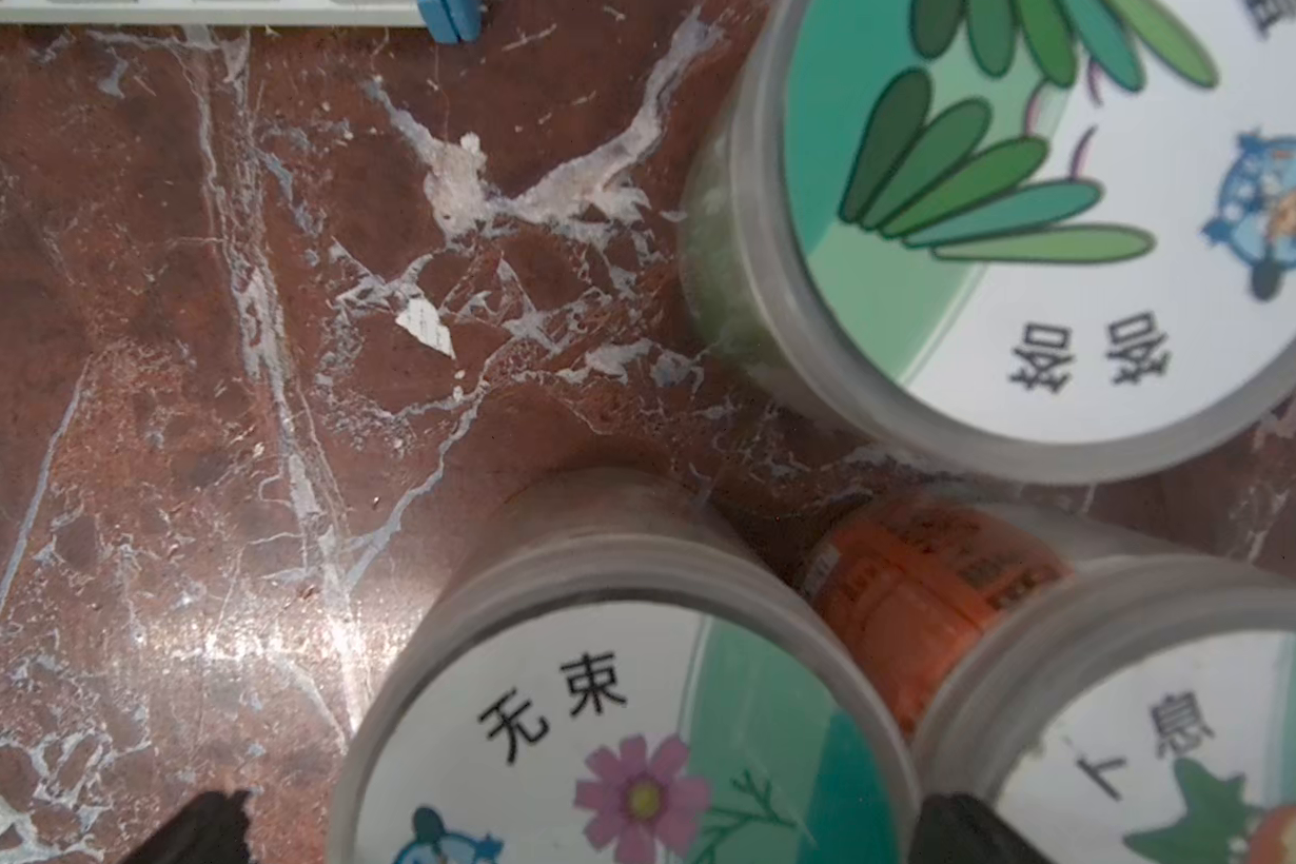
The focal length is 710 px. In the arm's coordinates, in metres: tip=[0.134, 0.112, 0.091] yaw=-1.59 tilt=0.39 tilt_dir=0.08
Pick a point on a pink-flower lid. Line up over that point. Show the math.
Pink-flower lid: pixel (620, 821)
Where the gripper would land: (585, 811)
Offset right in the picture ~ 0.004 m
Offset up in the picture ~ -0.002 m
Picture right, in the arm's axes = (cos(yaw), sin(yaw)) = (cos(-1.59), sin(-1.59)) = (-0.019, -1.000)
Picture up, in the arm's axes = (-sin(yaw), cos(yaw)) = (1.000, -0.019)
Move = offset right * picture right + offset up * picture up = 0.004 * (-0.019, -1.000) + (-0.002) * (1.000, -0.019) = (-0.002, -0.004) m
New position = tip + move = (0.134, 0.112) + (-0.002, -0.004) = (0.132, 0.108) m
Distance to move = sqrt((-0.002)**2 + (-0.004)**2) = 0.004 m
Lined up before moving (within 0.02 m)? 0.004 < 0.02, so yes
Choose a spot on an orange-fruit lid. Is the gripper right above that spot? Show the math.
Orange-fruit lid: pixel (1233, 831)
Where the gripper would land: (585, 811)
Offset right in the picture ~ 0.088 m
Offset up in the picture ~ -0.001 m
Picture right, in the arm's axes = (cos(yaw), sin(yaw)) = (cos(-1.59), sin(-1.59)) = (-0.019, -1.000)
Picture up, in the arm's axes = (-sin(yaw), cos(yaw)) = (1.000, -0.019)
Move = offset right * picture right + offset up * picture up = 0.088 * (-0.019, -1.000) + (-0.001) * (1.000, -0.019) = (-0.003, -0.088) m
New position = tip + move = (0.134, 0.112) + (-0.003, -0.088) = (0.131, 0.024) m
Distance to move = sqrt((-0.003)**2 + (-0.088)**2) = 0.088 m
Lined up (within 0.02 m)? 0.088 >= 0.02, so no
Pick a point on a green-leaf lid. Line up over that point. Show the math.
Green-leaf lid: pixel (1091, 141)
Where the gripper would land: (585, 811)
Offset right in the picture ~ 0.063 m
Offset up in the picture ~ 0.083 m
Picture right, in the arm's axes = (cos(yaw), sin(yaw)) = (cos(-1.59), sin(-1.59)) = (-0.019, -1.000)
Picture up, in the arm's axes = (-sin(yaw), cos(yaw)) = (1.000, -0.019)
Move = offset right * picture right + offset up * picture up = 0.063 * (-0.019, -1.000) + 0.083 * (1.000, -0.019) = (0.082, -0.065) m
New position = tip + move = (0.134, 0.112) + (0.082, -0.065) = (0.216, 0.047) m
Distance to move = sqrt(0.082**2 + (-0.065)**2) = 0.105 m
Lined up before moving (within 0.02 m)? 0.105 >= 0.02, so no
